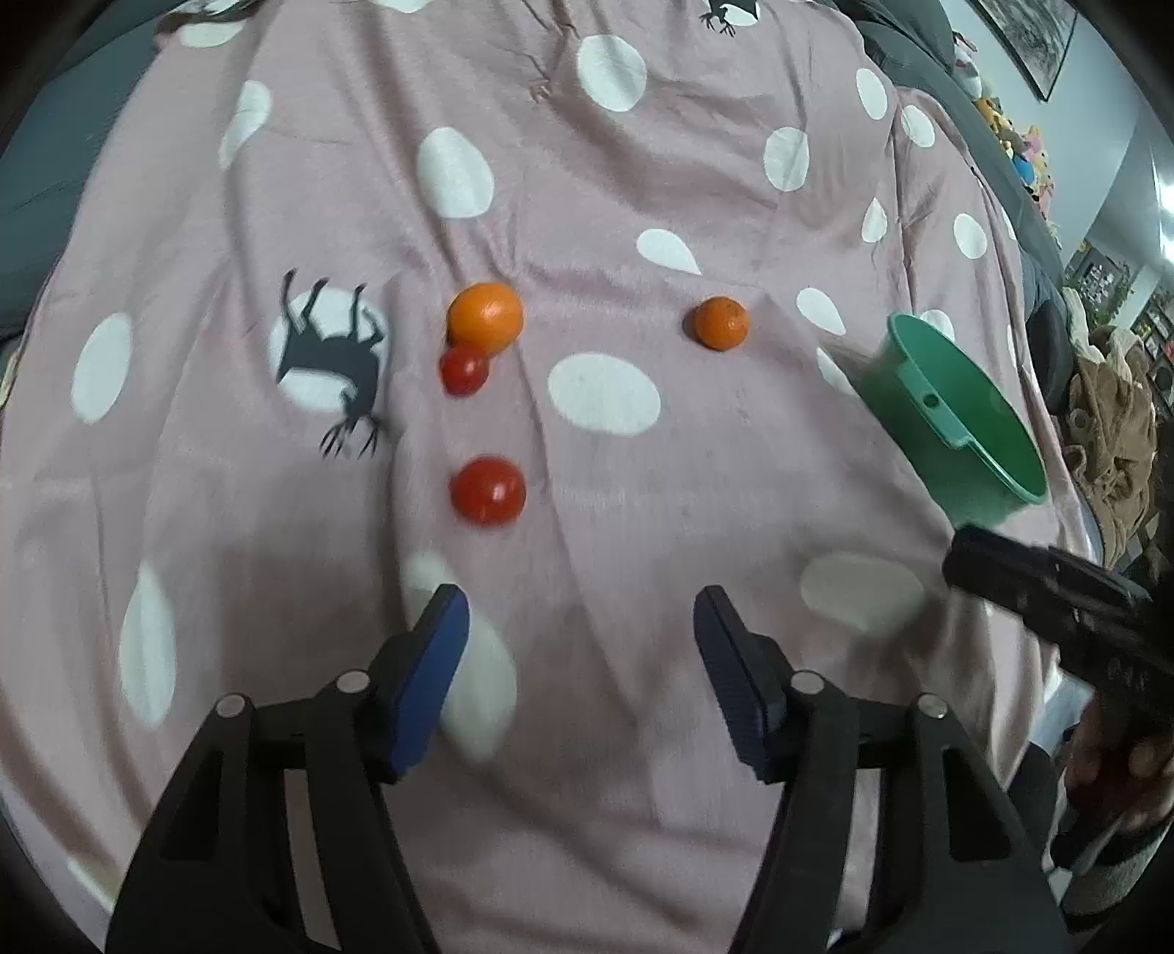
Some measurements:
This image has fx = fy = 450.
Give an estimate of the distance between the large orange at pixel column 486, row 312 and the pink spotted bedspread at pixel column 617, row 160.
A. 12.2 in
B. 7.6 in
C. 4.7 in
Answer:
B
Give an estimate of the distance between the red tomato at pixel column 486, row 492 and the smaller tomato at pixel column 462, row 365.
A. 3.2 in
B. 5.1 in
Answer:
A
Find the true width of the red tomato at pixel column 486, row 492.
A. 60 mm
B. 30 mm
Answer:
B
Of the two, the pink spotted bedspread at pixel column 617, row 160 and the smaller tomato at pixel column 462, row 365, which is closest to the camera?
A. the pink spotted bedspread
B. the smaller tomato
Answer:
B
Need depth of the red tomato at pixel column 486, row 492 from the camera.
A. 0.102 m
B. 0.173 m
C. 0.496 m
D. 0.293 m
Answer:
B
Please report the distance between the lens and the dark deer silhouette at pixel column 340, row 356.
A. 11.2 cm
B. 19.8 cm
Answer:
B
